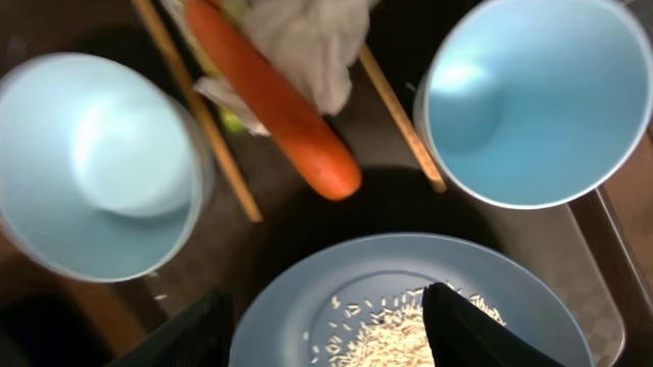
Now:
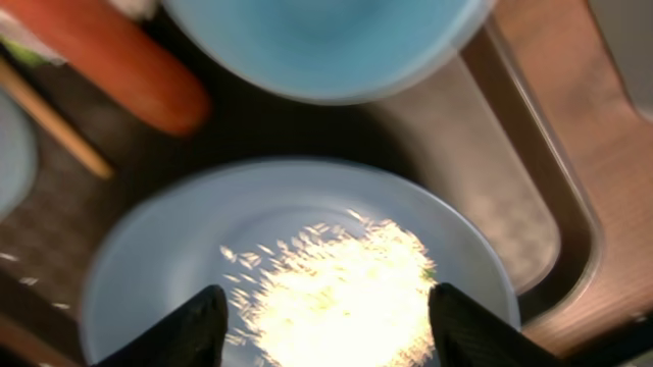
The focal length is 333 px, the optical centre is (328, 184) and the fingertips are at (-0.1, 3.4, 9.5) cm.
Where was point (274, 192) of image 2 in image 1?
[392, 257]
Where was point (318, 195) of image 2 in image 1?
[426, 264]
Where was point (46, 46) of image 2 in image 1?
[261, 125]
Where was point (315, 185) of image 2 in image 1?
[428, 257]
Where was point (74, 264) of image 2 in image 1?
[201, 289]
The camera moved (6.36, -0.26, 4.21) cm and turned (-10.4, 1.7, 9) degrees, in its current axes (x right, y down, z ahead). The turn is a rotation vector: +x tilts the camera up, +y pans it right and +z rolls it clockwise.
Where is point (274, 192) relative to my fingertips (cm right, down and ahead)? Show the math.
In image 1: (392, 257)
Lens distortion: small
Corrected for the turn = (392, 257) rotated by (10.4, -1.7, -9) degrees = (386, 186)
Parallax in x = 386 − 274 = 112 px
Pixels from centre = 386 − 328 = 58 px
Depth = (focal length × move right − pixels from centre × move ahead) ÷ parallax = (333 × 6.36 − 58 × 4.21) ÷ 112 = (2117.88 − 244.18) ÷ 112 = 1873.7 ÷ 112 = 16.7 cm
Right of the camera = (x − centre x) × depth ÷ focal length = (274 − 328) × 16.7 ÷ 333 = -2.7 cm
Down from the camera = (y − centre y) × depth ÷ focal length = (192 − 184) × 16.7 ÷ 333 = 0.4 cm
Offset = (right, down, depth) − fingertips = (-2.7, 0.4, 16.7) − (-0.1, 3.4, 9.5) = (-2.6, -3.0, 7.2) cm
Is that point where the fingertips would close? no
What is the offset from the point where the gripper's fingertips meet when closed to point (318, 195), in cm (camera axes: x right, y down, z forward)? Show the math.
In image 1: (426, 264)
Lens distortion: small
Corrected for the turn = (426, 264) rotated by (10.4, -1.7, -9) degrees = (420, 187)
Parallax in x = 420 − 318 = 102 px
Pixels from centre = 420 − 328 = 92 px
Depth = (focal length × move right − pixels from centre × move ahead) ÷ parallax = (333 × 6.36 − 92 × 4.21) ÷ 102 = (2117.88 − 387.32) ÷ 102 = 1730.56 ÷ 102 = 17.0 cm
Right of the camera = (x − centre x) × depth ÷ focal length = (318 − 328) × 17.0 ÷ 333 = -0.5 cm
Down from the camera = (y − centre y) × depth ÷ focal length = (195 − 184) × 17.0 ÷ 333 = 0.6 cm
Offset = (right, down, depth) − fingertips = (-0.5, 0.6, 17.0) − (-0.1, 3.4, 9.5) = (-0.4, -2.8, 7.5) cm
Is that point where the fingertips would close? no
